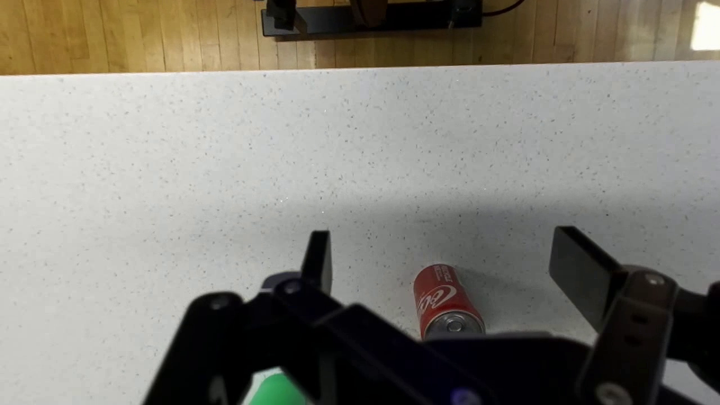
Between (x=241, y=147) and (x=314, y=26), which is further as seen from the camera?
(x=314, y=26)

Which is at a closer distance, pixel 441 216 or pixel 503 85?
pixel 503 85

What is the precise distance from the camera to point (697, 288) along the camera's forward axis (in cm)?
44.5

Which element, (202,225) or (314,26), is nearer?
(202,225)

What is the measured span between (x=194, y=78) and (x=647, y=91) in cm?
44.3

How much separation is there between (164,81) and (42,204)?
198mm

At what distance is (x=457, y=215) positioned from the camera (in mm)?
435

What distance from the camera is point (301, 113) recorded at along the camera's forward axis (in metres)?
0.417

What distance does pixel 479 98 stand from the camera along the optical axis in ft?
1.332

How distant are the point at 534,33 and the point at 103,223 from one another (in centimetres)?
113.8

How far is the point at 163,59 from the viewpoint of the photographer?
127.0cm

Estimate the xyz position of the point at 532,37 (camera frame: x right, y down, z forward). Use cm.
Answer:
(47.3, -45.8, 114.7)

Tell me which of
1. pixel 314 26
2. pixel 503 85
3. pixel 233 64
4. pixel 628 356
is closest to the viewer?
pixel 628 356

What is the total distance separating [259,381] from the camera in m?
0.492

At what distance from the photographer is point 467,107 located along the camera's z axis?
409mm

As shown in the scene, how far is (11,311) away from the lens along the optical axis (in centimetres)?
48.3

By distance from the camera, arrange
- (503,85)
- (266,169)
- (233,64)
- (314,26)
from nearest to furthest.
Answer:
(503,85), (266,169), (314,26), (233,64)

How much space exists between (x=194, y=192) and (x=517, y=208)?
0.342 metres

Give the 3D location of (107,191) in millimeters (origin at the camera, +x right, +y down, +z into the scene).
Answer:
(-274, -12, 444)

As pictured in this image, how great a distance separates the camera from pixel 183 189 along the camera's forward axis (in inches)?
17.34

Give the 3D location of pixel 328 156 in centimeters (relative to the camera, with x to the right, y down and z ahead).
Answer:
(-3.5, -4.8, 42.6)

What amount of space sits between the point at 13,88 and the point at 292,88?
0.289 m

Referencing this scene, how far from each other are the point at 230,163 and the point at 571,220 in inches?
14.27
